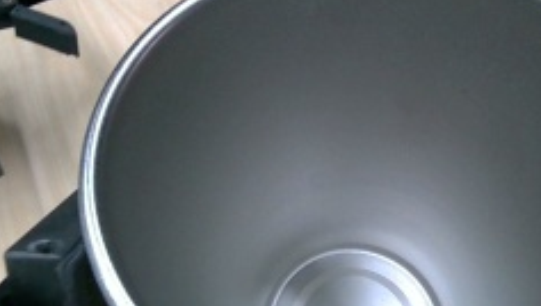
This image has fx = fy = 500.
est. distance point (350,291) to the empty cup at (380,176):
3.1 centimetres.
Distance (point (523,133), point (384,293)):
5.6 centimetres.
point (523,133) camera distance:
8.9 centimetres.
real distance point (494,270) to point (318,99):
5.1 centimetres.
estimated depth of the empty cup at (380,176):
11.9 centimetres.
